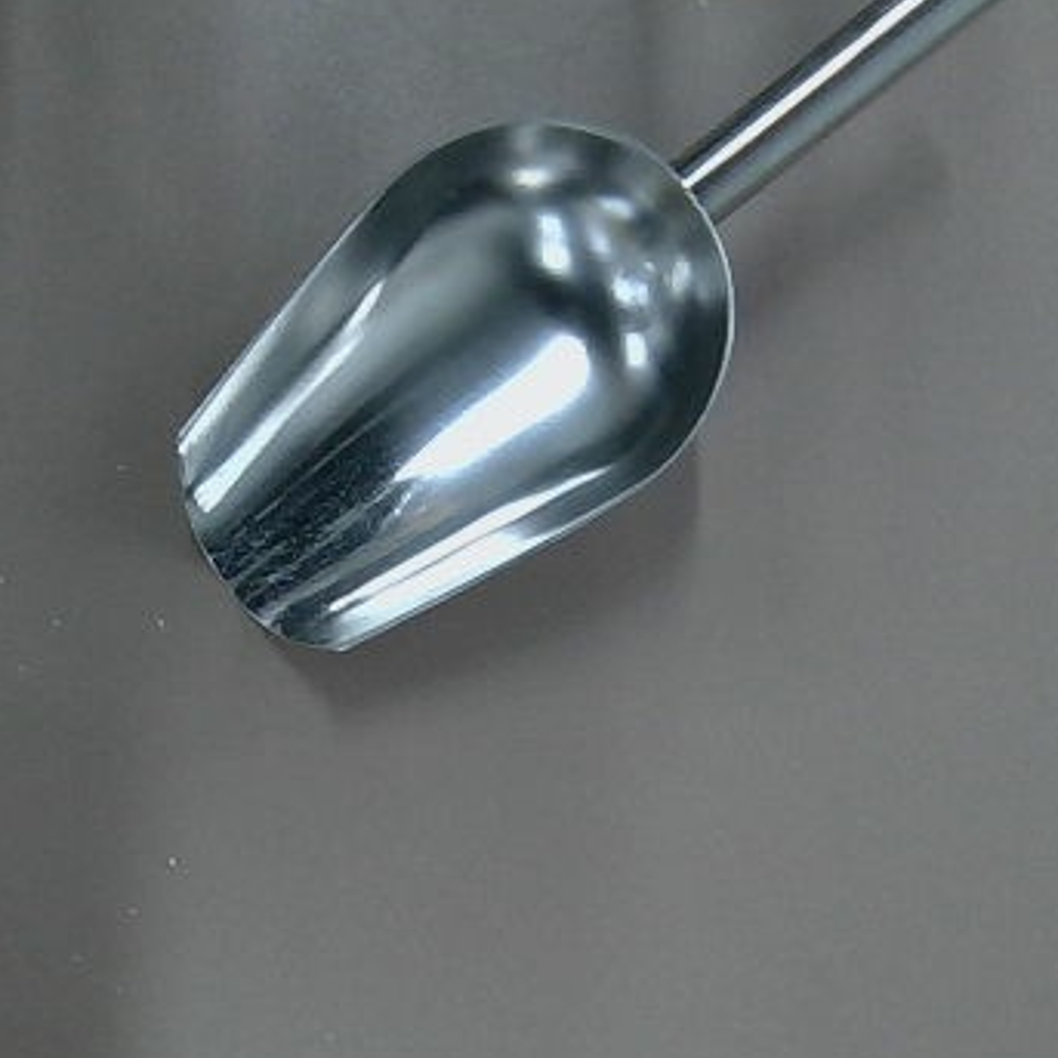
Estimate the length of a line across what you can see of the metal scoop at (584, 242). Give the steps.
Actual size ≈ 8.5 cm
Endpoints: (477, 134), (723, 381)
Size in pixels = √((723 − 477)² + (381 − 134)²) = 349 px
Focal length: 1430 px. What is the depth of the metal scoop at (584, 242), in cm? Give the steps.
Distance from the camera = focal length × actual size / size in pixels = 1430 × 8.5 / 349 = 34.8 cm
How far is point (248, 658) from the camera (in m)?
0.381
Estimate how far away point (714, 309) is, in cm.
34.2
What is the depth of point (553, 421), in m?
0.358
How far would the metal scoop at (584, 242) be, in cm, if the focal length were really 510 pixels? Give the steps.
Distance from the camera = focal length × actual size / size in pixels = 510 × 8.5 / 349 = 12.4 cm
